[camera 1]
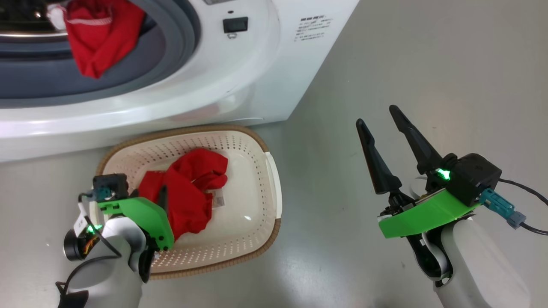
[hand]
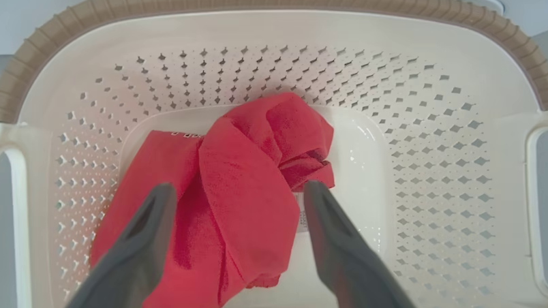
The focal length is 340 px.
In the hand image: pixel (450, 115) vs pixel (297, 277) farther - Pixel (297, 277)
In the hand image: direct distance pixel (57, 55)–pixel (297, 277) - 0.247 m
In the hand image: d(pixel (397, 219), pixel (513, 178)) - 0.093 m
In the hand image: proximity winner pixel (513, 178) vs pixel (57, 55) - Pixel (57, 55)
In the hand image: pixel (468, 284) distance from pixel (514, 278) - 0.028 m
